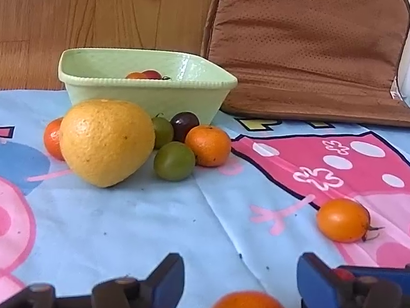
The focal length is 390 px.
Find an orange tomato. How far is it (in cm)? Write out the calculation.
Position in the image: (342, 220)
Opposite edges: (316, 220), (370, 220)
Apparent span = 370 - 316 = 54 px
True span ≈ 3.7 cm
Distance from the camera = focal length · true span / apparent span = 390 · 3.7 / 54 = 26.7 cm
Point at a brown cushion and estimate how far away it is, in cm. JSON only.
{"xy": [310, 37], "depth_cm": 56.9}
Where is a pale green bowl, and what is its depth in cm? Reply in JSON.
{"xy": [112, 86], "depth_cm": 30.8}
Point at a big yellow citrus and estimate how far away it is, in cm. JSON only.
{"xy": [107, 141], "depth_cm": 22.6}
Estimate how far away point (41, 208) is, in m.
0.223
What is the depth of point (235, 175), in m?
0.309
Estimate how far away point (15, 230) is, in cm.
20.0
